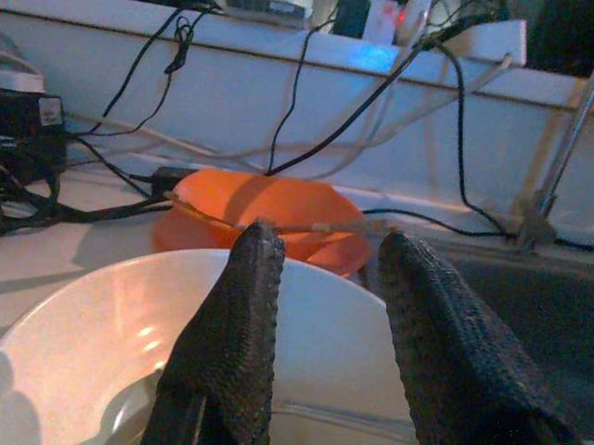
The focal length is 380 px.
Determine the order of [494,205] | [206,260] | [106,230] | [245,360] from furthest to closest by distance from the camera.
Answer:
1. [494,205]
2. [106,230]
3. [206,260]
4. [245,360]

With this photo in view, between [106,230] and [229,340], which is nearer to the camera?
[229,340]

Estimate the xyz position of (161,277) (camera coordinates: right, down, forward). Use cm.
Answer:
(-7.5, 2.9, 20.1)

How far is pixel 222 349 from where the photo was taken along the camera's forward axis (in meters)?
0.061

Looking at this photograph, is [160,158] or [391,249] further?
[160,158]

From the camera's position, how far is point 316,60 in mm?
467

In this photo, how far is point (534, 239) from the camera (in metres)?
0.495

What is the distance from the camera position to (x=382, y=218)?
1.760 feet

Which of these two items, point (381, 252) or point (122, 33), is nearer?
point (381, 252)

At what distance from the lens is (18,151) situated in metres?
0.418

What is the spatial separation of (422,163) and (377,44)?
6.68 inches

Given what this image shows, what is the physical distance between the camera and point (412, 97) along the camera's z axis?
485 millimetres

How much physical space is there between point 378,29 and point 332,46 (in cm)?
9.5

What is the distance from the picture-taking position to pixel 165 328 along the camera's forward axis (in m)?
0.202

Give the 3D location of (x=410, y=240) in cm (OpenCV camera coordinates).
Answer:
(2.7, 0.4, 9.2)

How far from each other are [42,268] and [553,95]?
1.924 ft

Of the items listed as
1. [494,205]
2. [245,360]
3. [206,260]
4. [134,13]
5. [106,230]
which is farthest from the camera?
[494,205]

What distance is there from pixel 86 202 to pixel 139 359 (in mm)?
303

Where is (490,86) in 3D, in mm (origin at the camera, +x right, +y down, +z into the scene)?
(238, -174, 466)

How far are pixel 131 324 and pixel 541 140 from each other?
1.749 feet

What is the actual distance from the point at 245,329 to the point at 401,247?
4.4 cm

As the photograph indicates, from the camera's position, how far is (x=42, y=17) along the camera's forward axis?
46.6 centimetres

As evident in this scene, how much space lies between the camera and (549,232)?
0.468m
